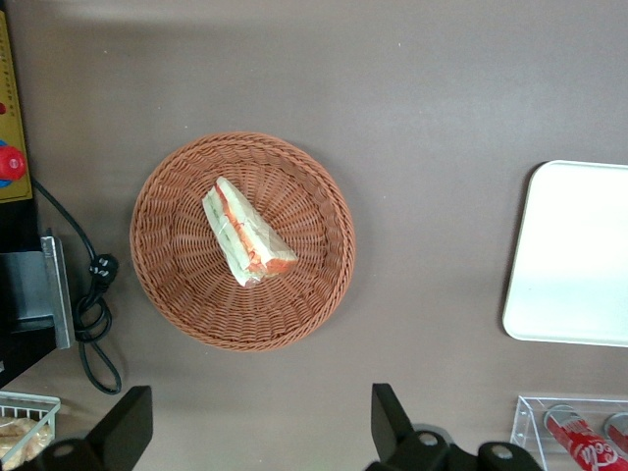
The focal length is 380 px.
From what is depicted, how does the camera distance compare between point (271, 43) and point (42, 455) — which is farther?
point (271, 43)

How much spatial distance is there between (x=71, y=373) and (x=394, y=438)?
64.6cm

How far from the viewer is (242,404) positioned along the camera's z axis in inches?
23.57

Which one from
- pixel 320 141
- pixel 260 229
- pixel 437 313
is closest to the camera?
pixel 260 229

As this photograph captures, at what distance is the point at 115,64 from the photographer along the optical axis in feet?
1.641

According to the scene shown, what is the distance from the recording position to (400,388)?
1.943 feet

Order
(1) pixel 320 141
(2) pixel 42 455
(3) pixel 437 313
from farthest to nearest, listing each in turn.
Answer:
(3) pixel 437 313
(1) pixel 320 141
(2) pixel 42 455

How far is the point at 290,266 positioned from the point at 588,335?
0.463 metres

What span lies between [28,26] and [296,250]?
45.2cm

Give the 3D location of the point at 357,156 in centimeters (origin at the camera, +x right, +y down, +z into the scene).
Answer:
(5.6, -11.6, 52.3)

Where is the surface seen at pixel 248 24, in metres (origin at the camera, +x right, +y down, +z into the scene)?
(-0.088, -0.281, 0.491)

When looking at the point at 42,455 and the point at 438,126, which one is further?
the point at 438,126

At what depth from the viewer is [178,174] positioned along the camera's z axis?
486 millimetres

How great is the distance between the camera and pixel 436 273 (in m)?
0.555

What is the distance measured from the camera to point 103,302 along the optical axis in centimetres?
54.9

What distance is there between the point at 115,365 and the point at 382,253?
44.3cm

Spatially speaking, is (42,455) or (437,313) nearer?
(42,455)

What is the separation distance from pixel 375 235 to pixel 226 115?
26.3 centimetres

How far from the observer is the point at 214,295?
543 millimetres

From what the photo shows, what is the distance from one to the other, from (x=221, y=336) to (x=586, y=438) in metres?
0.534

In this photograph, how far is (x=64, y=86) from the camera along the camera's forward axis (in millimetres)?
505

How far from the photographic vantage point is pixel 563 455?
2.014 feet

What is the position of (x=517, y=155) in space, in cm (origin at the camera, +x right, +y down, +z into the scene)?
(27.7, -11.7, 52.2)
